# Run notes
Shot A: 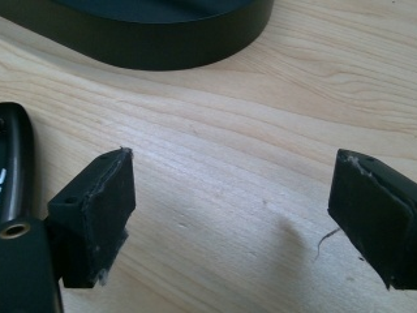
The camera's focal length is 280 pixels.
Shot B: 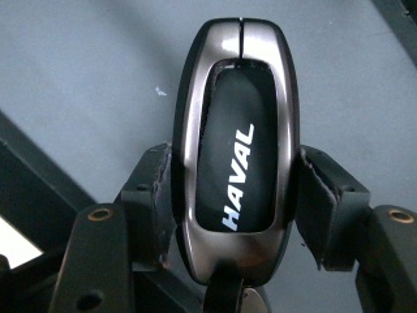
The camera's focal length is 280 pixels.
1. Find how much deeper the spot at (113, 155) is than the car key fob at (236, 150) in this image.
3.0 cm
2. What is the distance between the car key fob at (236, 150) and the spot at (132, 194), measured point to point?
3.2 cm
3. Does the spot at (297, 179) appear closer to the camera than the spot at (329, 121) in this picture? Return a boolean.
true
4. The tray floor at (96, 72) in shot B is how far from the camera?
10.7 cm
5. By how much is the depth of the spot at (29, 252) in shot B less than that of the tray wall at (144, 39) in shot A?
2.2 cm
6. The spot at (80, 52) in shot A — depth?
16.2 cm
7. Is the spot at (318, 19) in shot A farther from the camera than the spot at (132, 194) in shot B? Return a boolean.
true
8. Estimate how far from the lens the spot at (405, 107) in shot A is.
15.7 cm
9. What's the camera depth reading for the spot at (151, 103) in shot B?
11.1 cm
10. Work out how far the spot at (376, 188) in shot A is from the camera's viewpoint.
7.3 cm
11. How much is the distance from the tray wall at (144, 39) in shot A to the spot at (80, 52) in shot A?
4.8 cm
